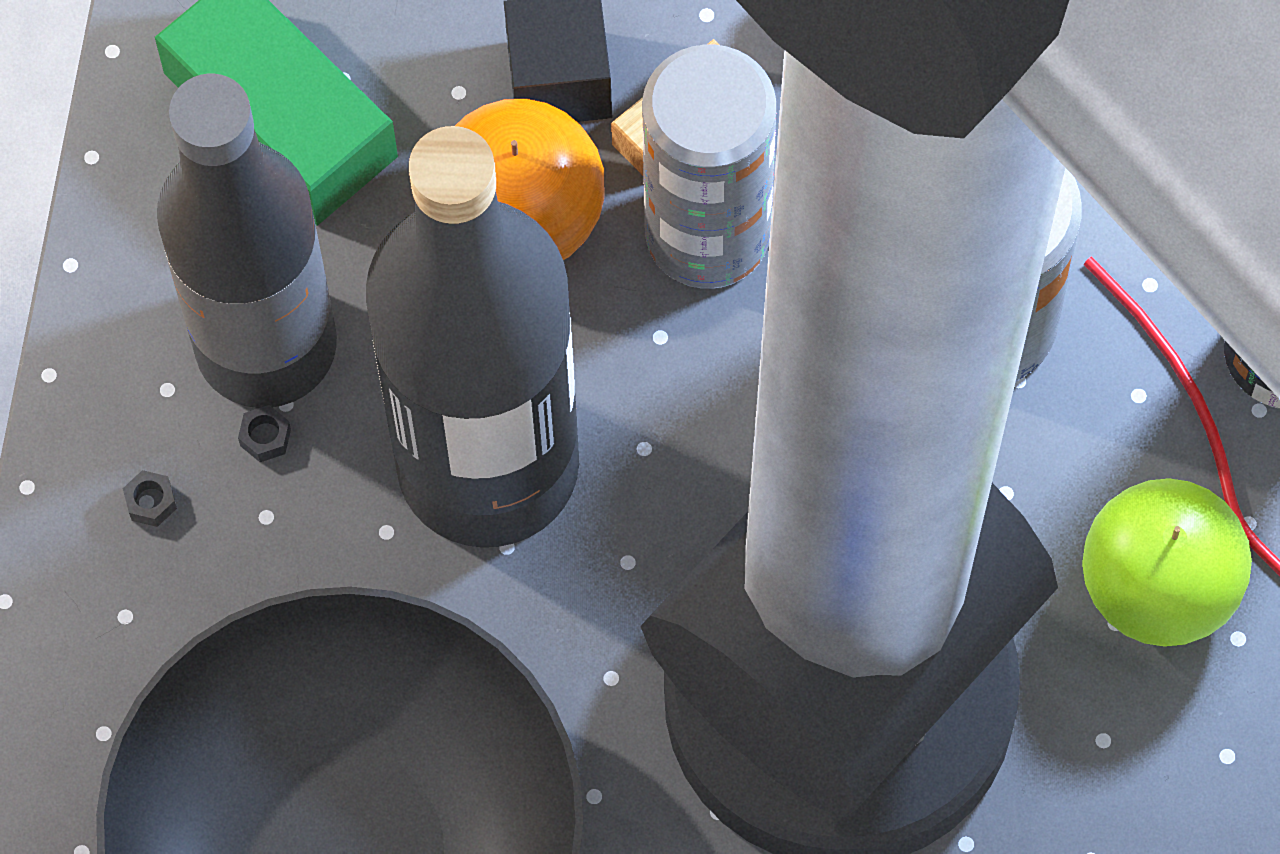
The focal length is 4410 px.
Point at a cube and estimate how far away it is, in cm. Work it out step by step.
Position in the image: (560, 55)
Endpoints: (509, 63), (607, 55)
Span in pixels = √((607 − 509)² + (63 − 55)²) = 98 px
True span ≈ 4.1 cm
Distance = focal length × true span / span in pixels = 4410 × 4.1 / 98 = 184.5 cm
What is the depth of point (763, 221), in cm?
181.4
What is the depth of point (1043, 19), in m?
1.044
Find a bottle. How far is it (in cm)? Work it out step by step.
Position in the image: (474, 352)
Endpoints: (373, 343), (570, 329)
Span in pixels = √((570 − 373)² + (343 − 329)²) = 197 px
True span ≈ 7.5 cm
Distance = focal length × true span / span in pixels = 4410 × 7.5 / 197 = 167.9 cm
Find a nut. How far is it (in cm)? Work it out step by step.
Position in the image: (142, 485)
Endpoints: (142, 470), (156, 526)
Span in pixels = √((156 − 142)² + (526 − 470)²) = 58 px
True span ≈ 2.5 cm
Distance = focal length × true span / span in pixels = 4410 × 2.5 / 58 = 190.1 cm
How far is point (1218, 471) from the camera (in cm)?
181.9
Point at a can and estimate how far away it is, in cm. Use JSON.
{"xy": [708, 165], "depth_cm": 173.1}
